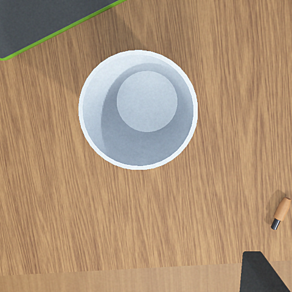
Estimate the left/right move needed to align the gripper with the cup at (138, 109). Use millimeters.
21 to the right
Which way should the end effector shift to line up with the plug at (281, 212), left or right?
right
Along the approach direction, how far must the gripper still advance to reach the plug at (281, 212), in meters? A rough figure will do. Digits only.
0.21
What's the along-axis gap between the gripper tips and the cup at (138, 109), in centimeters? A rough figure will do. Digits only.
24
